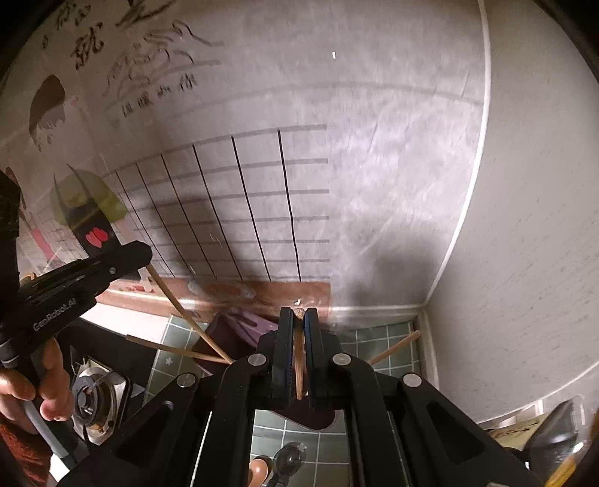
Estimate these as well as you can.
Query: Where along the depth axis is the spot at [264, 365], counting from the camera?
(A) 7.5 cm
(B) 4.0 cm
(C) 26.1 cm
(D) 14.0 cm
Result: (A) 7.5 cm
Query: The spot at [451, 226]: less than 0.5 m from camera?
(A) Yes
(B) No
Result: (A) Yes
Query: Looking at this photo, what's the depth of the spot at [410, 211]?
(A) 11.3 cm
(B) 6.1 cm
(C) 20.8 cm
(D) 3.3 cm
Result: (C) 20.8 cm
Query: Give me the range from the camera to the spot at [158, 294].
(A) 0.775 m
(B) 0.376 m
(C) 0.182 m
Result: (B) 0.376 m
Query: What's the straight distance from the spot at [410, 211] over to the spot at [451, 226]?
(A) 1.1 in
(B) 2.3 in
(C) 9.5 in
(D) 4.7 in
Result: (B) 2.3 in
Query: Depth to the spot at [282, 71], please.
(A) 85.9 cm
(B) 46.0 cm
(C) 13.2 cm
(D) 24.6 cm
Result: (C) 13.2 cm
